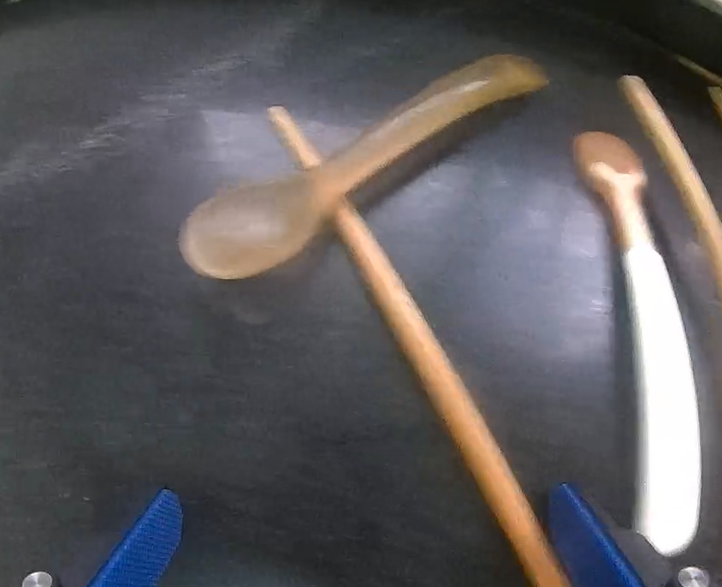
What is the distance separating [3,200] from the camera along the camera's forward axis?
14.8 cm

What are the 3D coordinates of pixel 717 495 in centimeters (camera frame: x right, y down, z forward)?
(11.4, 5.8, 10.1)

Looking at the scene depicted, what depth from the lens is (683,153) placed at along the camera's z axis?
125mm

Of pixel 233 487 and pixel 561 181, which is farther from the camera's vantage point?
pixel 561 181

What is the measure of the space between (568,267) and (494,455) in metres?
0.06

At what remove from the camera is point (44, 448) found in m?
0.11

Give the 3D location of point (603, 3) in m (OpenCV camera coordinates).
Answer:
(0.123, -0.156, 0.178)

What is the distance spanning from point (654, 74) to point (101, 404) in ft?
0.85

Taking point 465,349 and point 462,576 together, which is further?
point 465,349

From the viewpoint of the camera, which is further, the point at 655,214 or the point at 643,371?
the point at 655,214

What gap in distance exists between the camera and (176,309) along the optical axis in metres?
0.13

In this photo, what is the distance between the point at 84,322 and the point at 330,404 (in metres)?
0.08

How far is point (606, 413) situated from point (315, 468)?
0.270 feet

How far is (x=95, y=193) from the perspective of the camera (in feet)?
0.47

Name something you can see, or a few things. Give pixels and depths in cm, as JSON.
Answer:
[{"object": "white-handled spoon", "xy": [665, 351], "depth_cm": 10.8}, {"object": "single wooden chopstick", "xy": [432, 381], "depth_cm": 11.4}, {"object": "translucent amber spoon", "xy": [328, 180], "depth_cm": 13.2}, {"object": "black table", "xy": [98, 320], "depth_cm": 12.6}]

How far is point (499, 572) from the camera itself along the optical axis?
9.8cm

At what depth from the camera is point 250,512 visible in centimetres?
10.6

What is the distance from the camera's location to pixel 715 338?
12.0 centimetres
